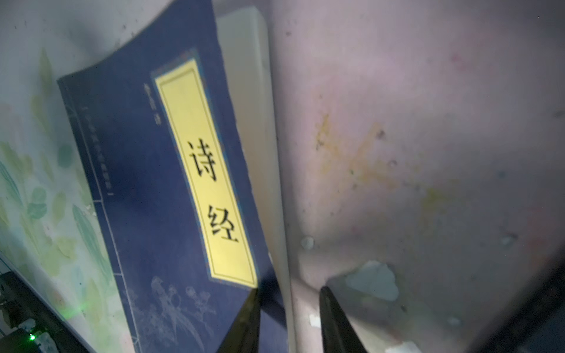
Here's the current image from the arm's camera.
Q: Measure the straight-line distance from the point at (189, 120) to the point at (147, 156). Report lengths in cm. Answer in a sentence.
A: I get 3.8 centimetres.
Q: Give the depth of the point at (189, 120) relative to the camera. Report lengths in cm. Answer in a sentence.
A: That's 8.5 centimetres.
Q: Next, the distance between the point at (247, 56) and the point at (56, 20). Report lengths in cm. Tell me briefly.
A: About 14.1 centimetres apart.
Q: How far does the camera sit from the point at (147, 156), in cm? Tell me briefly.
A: About 10.4 centimetres from the camera.
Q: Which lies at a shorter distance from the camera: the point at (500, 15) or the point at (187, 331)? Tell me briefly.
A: The point at (500, 15).
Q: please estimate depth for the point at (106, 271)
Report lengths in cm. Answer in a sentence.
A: Its depth is about 16.1 centimetres.
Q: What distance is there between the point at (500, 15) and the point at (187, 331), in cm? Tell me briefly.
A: About 20.1 centimetres apart.
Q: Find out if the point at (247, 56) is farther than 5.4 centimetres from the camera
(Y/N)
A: Y.
